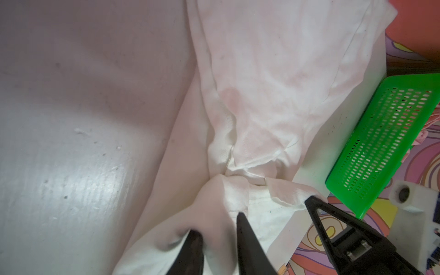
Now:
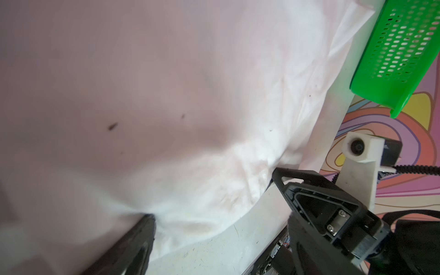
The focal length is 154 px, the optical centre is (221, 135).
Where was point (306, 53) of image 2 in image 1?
[257, 202]
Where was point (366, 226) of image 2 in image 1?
out of view
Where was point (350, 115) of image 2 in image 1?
[333, 198]
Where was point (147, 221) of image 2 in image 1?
on the gripper
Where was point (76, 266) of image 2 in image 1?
out of view
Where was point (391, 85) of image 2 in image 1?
[354, 195]
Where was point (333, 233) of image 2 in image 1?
out of view
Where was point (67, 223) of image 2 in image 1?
out of view
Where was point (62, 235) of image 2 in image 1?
out of view
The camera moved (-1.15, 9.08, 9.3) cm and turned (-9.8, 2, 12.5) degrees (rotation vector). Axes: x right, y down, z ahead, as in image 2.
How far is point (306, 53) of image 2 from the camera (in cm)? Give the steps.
In image 1: (257, 202)
Lens distortion: small, but non-square pixels can throw off triangulation
Estimated depth ≈ 11.5 cm
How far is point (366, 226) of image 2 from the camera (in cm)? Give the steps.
In image 1: out of view, so can't triangulate
Estimated depth ≈ 17.6 cm
